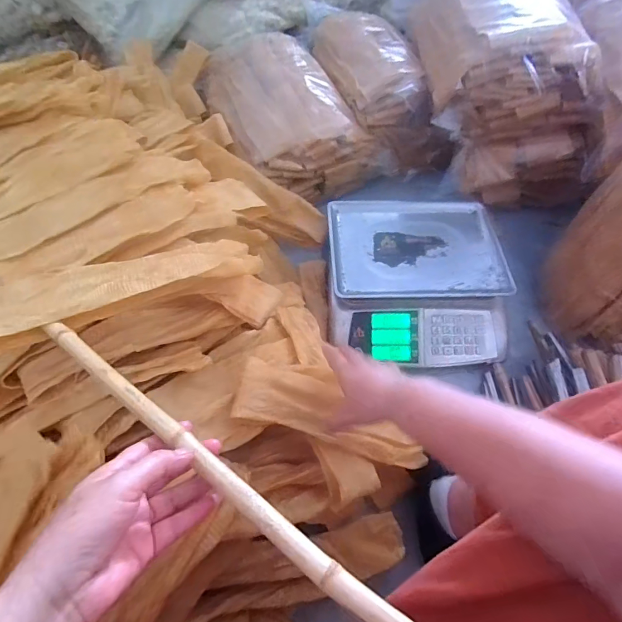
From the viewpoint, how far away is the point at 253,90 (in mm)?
910

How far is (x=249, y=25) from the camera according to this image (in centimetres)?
103.7

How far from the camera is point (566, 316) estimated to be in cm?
81.1

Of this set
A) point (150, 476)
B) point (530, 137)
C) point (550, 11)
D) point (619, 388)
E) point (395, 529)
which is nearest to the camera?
point (150, 476)

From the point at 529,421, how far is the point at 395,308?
1.595 feet

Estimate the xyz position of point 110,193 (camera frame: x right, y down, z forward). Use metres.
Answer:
(-0.284, -0.166, 0.577)

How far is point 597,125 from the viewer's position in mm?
813

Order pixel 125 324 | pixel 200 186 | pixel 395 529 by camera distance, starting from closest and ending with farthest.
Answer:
pixel 125 324
pixel 395 529
pixel 200 186

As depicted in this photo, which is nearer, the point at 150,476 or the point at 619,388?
the point at 150,476

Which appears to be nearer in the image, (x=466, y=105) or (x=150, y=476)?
(x=150, y=476)

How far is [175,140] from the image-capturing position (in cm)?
84.3

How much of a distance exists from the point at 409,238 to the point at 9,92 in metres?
0.750

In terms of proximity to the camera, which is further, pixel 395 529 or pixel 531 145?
pixel 531 145

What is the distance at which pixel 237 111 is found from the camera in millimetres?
922

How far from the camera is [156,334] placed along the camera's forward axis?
20.63 inches

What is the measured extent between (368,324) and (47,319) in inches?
20.28

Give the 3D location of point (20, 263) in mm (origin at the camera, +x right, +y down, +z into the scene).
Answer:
(-347, -56, 488)

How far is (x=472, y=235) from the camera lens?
2.783ft

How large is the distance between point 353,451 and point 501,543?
249 millimetres

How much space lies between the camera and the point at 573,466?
0.248 meters

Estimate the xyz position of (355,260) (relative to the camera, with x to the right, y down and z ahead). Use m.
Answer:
(0.087, -0.098, 0.792)

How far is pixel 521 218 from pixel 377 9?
744 millimetres

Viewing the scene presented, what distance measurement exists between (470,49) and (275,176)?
43.7cm
